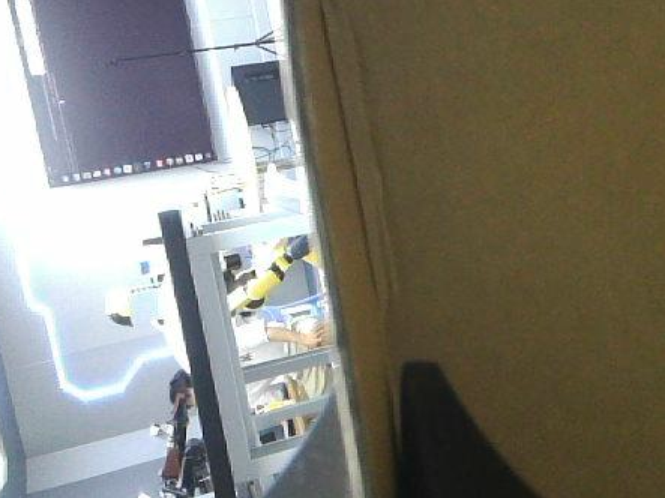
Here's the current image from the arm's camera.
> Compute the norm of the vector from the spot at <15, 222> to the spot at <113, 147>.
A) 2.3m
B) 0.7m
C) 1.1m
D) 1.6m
B) 0.7m
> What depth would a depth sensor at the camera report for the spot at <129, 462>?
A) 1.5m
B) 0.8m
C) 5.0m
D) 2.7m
C) 5.0m
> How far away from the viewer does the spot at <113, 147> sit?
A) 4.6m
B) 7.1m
A) 4.6m
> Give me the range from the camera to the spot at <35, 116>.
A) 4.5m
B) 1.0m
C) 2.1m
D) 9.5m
A) 4.5m
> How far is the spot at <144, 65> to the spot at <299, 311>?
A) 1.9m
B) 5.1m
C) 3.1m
A) 1.9m
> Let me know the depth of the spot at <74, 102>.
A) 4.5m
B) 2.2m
A) 4.5m
